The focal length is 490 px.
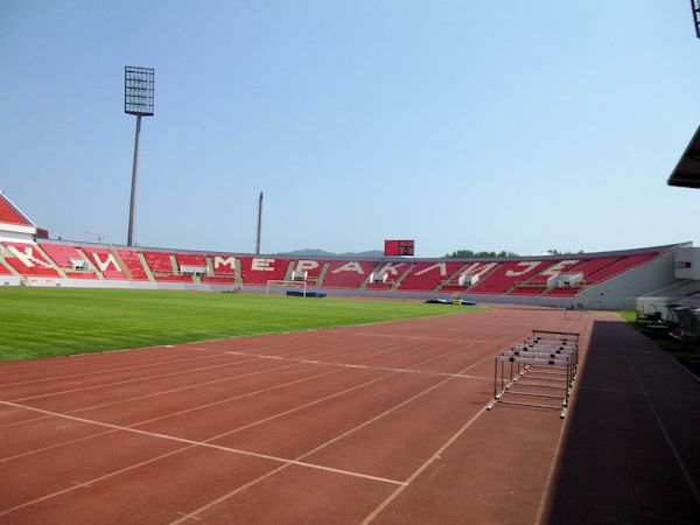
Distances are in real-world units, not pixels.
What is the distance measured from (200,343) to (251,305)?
25112 millimetres

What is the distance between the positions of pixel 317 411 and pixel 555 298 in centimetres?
5887

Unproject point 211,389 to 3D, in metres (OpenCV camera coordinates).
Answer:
(-2.80, 2.56, 9.99)

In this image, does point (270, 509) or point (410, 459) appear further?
point (410, 459)

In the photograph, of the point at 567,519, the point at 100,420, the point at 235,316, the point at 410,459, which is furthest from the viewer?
the point at 235,316

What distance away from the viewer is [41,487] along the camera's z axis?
16.8 ft

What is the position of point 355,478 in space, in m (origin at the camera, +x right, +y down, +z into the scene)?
(0.06, 2.43, 5.55)

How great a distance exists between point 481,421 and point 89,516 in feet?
19.3

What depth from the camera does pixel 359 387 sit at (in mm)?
10609

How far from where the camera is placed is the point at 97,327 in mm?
19766

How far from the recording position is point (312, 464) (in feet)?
19.5

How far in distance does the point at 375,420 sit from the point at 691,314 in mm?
15408

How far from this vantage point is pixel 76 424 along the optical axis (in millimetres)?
7336

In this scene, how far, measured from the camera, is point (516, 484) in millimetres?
5523

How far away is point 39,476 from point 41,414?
2829 mm

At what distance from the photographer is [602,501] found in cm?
515

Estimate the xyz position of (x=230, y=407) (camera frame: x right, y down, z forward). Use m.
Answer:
(-2.08, 2.52, 8.59)

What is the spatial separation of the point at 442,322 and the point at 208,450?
25417mm

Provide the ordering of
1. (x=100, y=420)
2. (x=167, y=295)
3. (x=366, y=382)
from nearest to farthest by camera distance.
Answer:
(x=100, y=420) < (x=366, y=382) < (x=167, y=295)

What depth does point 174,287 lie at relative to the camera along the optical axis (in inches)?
3066

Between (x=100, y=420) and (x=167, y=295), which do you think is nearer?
(x=100, y=420)

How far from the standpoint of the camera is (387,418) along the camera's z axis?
8250 mm

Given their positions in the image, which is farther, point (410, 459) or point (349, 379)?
point (349, 379)
